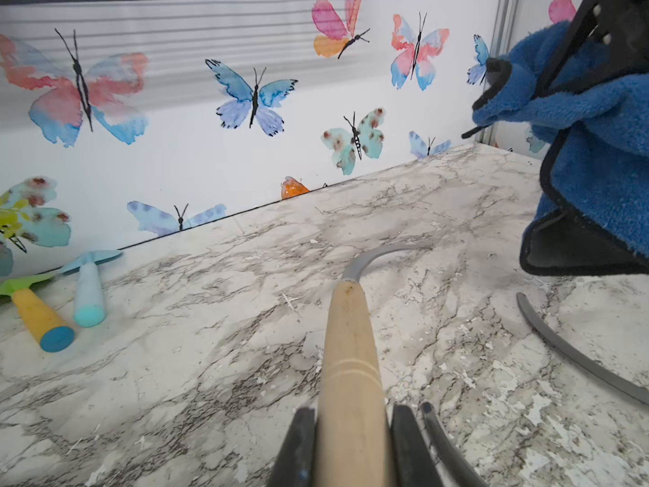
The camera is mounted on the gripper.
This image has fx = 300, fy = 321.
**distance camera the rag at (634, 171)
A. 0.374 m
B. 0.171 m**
B

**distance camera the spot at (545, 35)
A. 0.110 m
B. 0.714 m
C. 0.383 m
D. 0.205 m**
D

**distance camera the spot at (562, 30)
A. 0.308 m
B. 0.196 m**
B

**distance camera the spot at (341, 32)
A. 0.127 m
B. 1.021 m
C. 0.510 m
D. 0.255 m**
C

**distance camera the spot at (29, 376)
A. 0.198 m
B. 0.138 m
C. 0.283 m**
C

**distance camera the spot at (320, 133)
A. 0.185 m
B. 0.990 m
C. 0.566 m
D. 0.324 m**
C

